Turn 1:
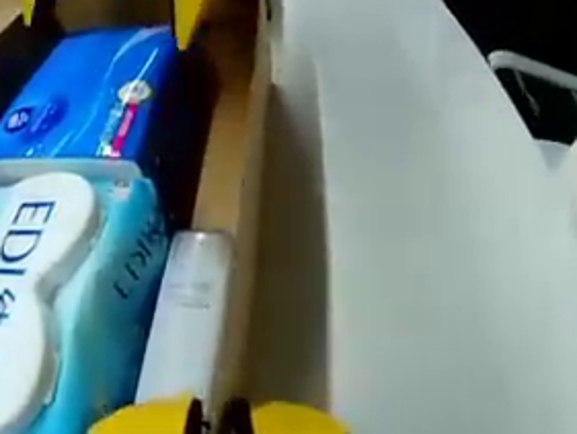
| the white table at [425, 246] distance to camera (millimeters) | 222 |
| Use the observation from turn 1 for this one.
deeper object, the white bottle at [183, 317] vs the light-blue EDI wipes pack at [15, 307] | white bottle |
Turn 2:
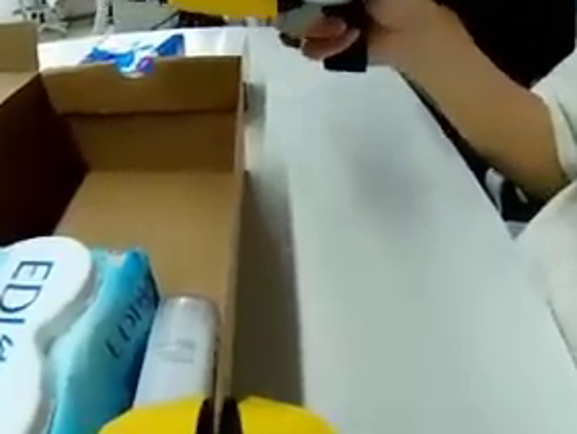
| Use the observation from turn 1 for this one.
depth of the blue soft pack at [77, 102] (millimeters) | 196 |
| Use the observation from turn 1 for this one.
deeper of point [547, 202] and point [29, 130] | point [547, 202] |
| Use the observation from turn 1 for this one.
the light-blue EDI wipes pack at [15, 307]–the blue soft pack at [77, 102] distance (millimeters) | 120 |
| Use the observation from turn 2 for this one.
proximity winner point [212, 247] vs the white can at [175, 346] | white can at [175, 346] |
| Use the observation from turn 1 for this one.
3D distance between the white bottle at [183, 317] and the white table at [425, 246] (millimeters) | 132 |
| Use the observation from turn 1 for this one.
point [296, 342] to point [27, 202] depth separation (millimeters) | 36 |
